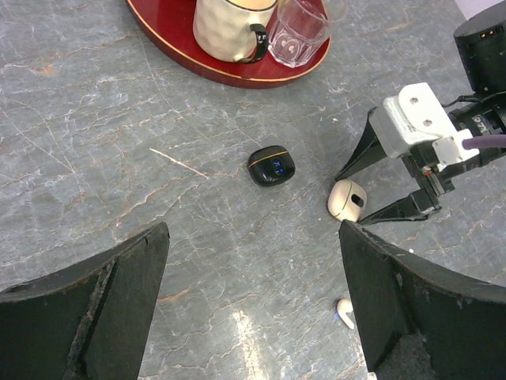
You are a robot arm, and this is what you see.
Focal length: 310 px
L/R offset to the thin pale splinter at 152,150 from the tips?
a. left 109 millimetres
b. right 109 millimetres
a
For alignment with the red round tray at 166,20, would you move the gripper left or right?
a. right
b. left
b
Forward distance along the tool axis, fingertips to the thin pale splinter at 152,150?
a. 259 millimetres
b. 161 millimetres
b
